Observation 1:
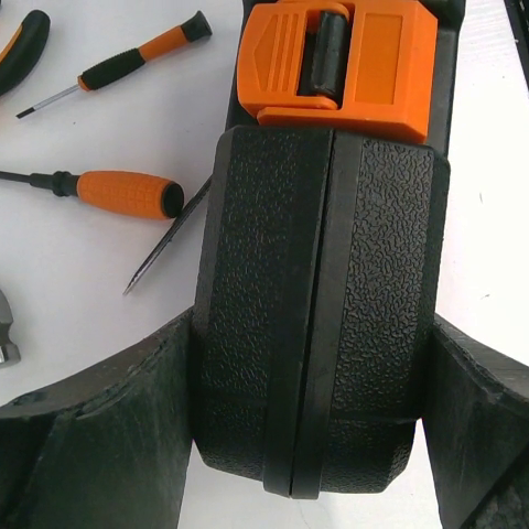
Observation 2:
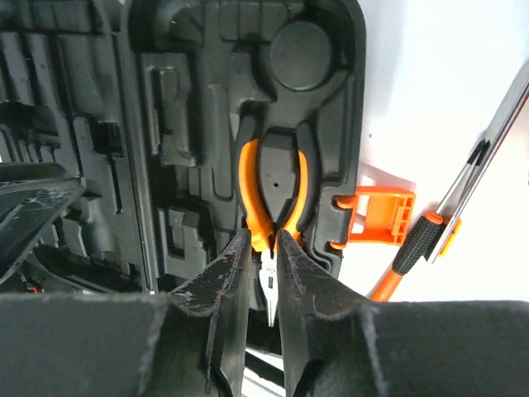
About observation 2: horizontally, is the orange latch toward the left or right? Right
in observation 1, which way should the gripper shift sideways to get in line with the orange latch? Right
